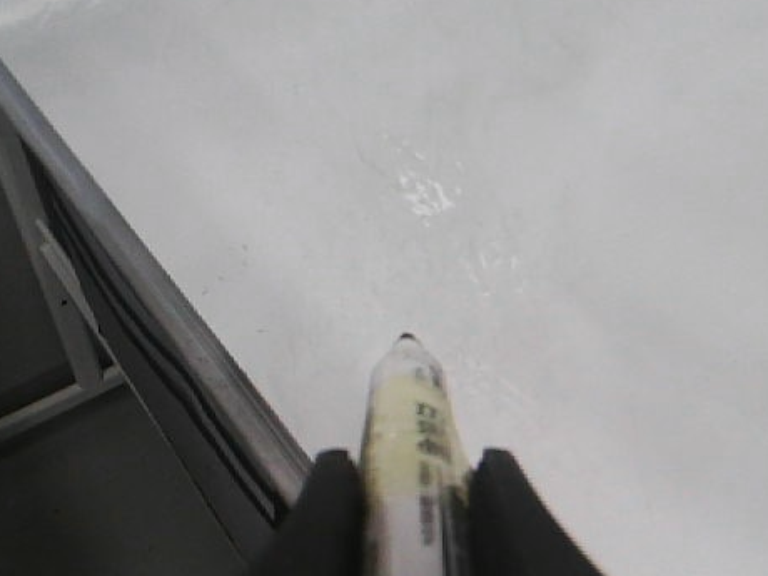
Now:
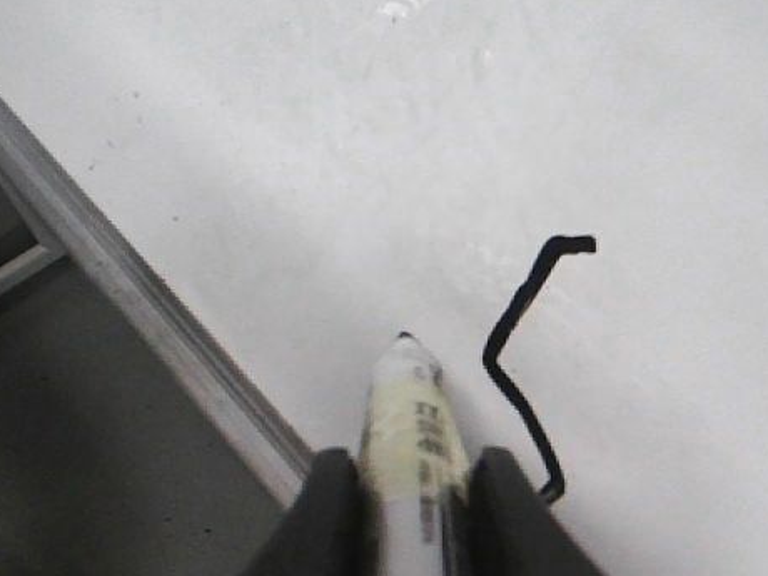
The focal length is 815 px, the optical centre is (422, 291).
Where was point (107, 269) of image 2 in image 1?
[204, 364]
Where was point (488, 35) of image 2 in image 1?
[479, 229]
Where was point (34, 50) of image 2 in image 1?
[174, 214]
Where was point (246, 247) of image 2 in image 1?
[307, 353]
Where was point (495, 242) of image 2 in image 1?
[474, 355]
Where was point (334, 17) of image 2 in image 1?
[385, 210]
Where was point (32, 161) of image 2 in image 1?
[160, 287]
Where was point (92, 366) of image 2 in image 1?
[104, 502]
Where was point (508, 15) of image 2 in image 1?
[492, 218]
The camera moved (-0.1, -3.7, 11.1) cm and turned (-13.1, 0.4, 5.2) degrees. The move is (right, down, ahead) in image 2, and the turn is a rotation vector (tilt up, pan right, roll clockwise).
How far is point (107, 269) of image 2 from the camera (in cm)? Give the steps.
Match in image 1: (204, 364)
Lens distortion: small
With the camera's turn undone = (204, 364) rotated by (13.1, -0.4, -5.2) degrees = (196, 197)
Disparity in x = 196 - 107 = 89 px
Pixels from centre = 196 - 422 = -226 px
Depth = (focal length × move right - pixels from centre × move ahead) / disparity = (815 × (-0.1) - (-226) × 11.1) / 89 = (-81.5 - (-2508.6)) / 89 = 2427.1 / 89 = 27.3 cm
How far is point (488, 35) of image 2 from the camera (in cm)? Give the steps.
Match in image 1: (479, 229)
Lens distortion: small
With the camera's turn undone = (479, 229) rotated by (13.1, -0.4, -5.2) degrees = (461, 30)
Disparity in x = 461 - 488 = -27 px
Pixels from centre = 461 - 422 = 39 px
Depth = (focal length × move right - pixels from centre × move ahead) / disparity = (815 × (-0.1) - 39 × 11.1) / (-27) = (-81.5 - 432.9) / (-27) = -514.4 / (-27) = 19.1 cm
